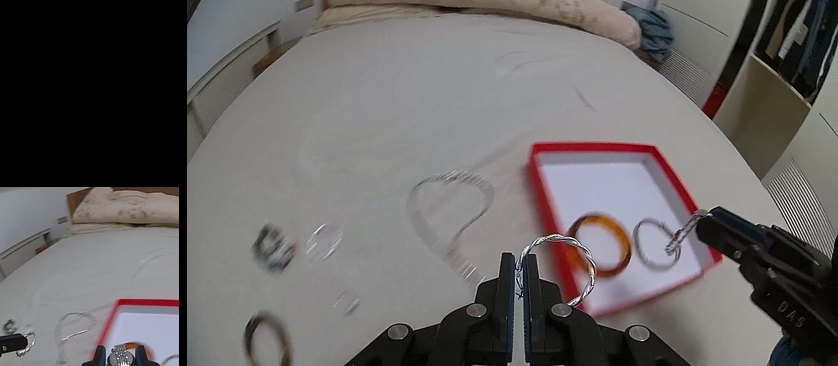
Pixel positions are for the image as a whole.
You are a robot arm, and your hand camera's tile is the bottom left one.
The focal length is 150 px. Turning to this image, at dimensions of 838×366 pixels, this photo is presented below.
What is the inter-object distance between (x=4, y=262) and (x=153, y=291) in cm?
167.2

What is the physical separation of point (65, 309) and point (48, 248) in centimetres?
107.5

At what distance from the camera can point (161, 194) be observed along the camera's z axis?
1.211 meters

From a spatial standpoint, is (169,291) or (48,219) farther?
(48,219)

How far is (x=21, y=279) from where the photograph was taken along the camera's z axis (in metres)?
0.812

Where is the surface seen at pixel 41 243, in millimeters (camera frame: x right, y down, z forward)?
(-695, -497, 2084)

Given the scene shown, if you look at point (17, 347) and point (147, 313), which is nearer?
point (17, 347)

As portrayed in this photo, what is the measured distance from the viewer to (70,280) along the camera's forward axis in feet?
1.850

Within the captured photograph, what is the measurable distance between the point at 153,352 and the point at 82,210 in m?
1.488

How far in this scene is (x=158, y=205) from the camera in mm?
1068

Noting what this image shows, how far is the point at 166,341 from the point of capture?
8.83 inches

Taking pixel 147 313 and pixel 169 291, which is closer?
pixel 147 313

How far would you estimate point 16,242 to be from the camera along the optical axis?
1.689 metres

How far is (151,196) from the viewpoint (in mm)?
1228

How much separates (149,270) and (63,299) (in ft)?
0.972

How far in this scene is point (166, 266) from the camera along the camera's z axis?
1.602 feet

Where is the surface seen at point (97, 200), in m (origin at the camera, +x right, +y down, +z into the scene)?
(0.044, -0.804, 1.444)
